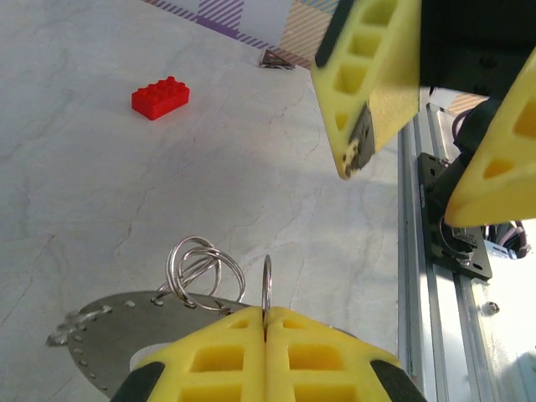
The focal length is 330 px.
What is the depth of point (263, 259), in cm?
28.4
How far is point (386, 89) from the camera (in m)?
0.109
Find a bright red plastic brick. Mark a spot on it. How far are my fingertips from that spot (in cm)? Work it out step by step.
Where the fingertips would meet: at (266, 326), depth ≈ 9.3 cm
Bright red plastic brick: at (153, 100), depth ≈ 35.7 cm
Forward = object depth − fingertip depth = 35.7 − 9.3 = 26.4 cm
Right of the fingertips ≈ -12.0 cm
Down from the fingertips ≈ -14.5 cm
Distance = √(forward² + right² + down²) = √(26.4² + (-12.0)² + (-14.5)²) = 32.4 cm
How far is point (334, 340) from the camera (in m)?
0.071
